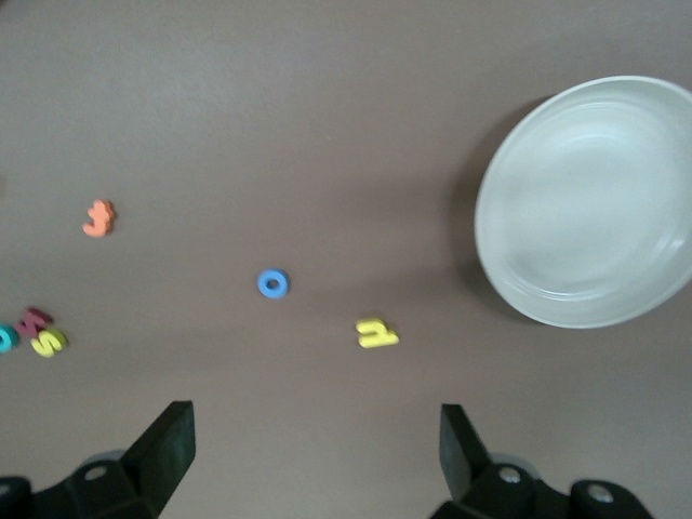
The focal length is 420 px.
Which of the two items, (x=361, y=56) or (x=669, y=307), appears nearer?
(x=361, y=56)

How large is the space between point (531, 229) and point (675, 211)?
0.385ft

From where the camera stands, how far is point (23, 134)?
12.84 inches

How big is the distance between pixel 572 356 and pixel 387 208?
8.90 inches

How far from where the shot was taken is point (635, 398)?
1.322 feet

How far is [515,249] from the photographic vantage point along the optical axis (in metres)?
0.350

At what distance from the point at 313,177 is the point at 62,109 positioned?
0.200 meters

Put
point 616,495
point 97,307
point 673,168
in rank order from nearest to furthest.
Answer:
point 616,495 < point 673,168 < point 97,307

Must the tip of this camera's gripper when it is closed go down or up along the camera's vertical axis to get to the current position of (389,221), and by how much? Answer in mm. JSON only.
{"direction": "up", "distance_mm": 93}

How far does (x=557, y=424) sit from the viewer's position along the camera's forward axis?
0.412m

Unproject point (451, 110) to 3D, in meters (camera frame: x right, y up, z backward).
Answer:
(0.079, 0.116, -0.322)

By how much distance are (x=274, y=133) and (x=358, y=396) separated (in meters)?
0.251

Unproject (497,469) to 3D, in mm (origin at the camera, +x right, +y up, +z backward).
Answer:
(38, -54, -107)

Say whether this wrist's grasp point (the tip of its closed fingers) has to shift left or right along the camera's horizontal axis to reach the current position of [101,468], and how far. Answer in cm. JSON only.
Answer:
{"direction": "left", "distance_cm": 5.3}

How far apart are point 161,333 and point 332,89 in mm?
260

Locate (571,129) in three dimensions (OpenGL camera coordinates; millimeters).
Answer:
(172, 102, -321)

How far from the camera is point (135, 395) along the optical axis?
39.9 centimetres

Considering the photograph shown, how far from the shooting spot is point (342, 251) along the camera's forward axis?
35.7 centimetres

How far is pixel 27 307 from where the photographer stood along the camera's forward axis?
0.371 m

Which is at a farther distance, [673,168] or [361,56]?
[673,168]

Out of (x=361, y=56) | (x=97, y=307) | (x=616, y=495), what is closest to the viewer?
(x=616, y=495)

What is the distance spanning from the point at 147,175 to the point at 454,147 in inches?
9.75

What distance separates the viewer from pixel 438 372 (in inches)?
15.51

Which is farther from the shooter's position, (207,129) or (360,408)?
(360,408)

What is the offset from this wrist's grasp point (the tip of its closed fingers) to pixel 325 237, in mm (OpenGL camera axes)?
(-8, 80, -190)

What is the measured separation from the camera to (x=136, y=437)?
1.356 ft

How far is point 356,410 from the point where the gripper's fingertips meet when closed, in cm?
25.7
